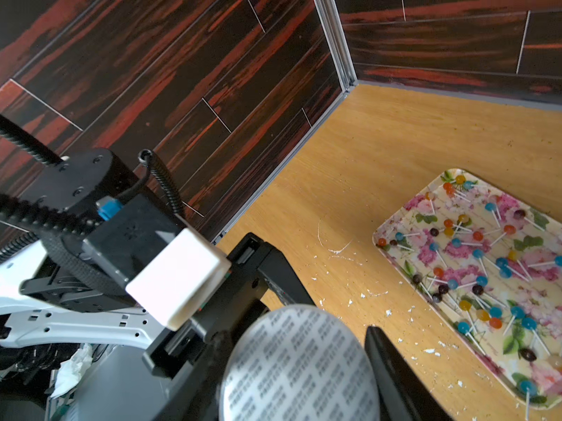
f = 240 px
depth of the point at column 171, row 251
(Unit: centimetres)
about 9.6 centimetres

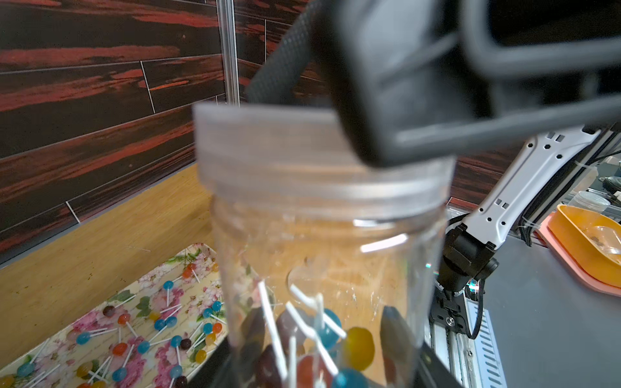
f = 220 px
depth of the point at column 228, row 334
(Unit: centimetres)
about 6.3 centimetres

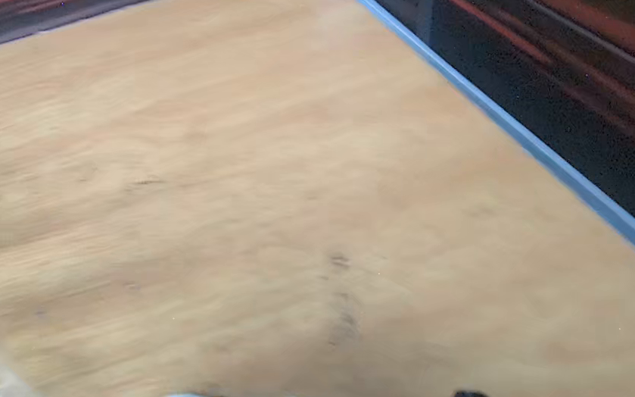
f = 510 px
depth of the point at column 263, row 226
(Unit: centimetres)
about 25.4 centimetres

